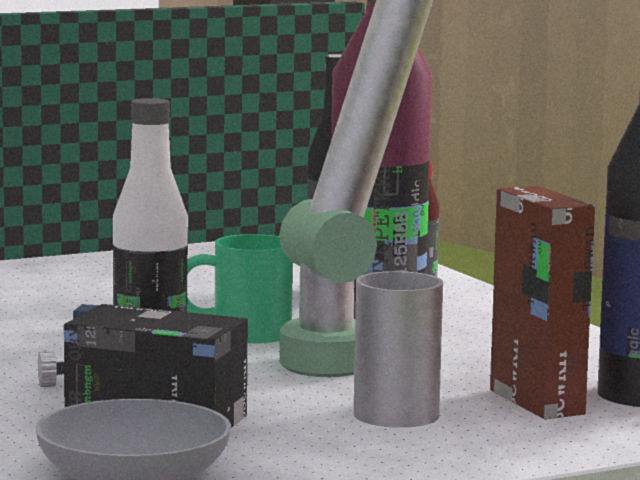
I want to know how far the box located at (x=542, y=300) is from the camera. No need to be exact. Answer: 1.6 meters
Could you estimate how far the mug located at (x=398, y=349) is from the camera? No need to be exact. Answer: 1.6 meters
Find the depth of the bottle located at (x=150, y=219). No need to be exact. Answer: 1.7 meters
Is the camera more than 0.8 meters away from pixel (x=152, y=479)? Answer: yes
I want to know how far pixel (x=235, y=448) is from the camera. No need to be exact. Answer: 1.6 meters
